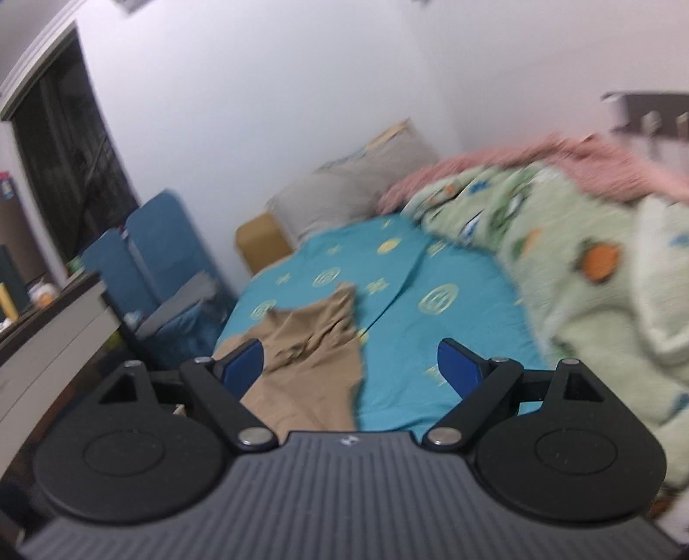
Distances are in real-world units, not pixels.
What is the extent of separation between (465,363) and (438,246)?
2.302 feet

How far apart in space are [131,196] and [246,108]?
0.783 meters

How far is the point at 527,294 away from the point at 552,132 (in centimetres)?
60.0

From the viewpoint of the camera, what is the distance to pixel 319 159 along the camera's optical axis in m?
1.347

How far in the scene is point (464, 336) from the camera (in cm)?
47.7

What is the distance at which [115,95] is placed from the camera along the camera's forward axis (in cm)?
114.6

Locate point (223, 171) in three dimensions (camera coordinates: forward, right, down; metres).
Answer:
(1.350, -0.557, -0.489)

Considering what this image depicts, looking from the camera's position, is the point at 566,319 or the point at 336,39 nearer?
the point at 566,319

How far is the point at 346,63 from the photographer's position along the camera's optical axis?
119.2 centimetres

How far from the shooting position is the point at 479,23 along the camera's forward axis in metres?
0.673

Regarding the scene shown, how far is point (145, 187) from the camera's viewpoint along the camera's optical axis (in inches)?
53.50

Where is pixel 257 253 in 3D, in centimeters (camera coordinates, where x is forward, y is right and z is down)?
(133.2, -36.7, -10.9)

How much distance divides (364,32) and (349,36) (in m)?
0.070

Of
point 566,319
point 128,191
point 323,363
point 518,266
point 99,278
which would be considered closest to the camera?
point 566,319

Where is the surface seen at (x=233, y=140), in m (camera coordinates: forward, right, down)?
(1.299, -0.501, -0.619)

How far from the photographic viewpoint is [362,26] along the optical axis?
1.120 metres

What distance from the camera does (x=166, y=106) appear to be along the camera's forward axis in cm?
120.9

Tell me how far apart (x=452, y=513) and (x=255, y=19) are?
1659mm

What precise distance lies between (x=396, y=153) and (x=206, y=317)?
0.991 m

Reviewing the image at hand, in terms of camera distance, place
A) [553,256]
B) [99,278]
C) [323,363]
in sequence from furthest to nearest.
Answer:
[99,278], [323,363], [553,256]

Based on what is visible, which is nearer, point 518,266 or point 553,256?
point 553,256

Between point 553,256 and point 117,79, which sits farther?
point 117,79

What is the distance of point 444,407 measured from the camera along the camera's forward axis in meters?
0.355
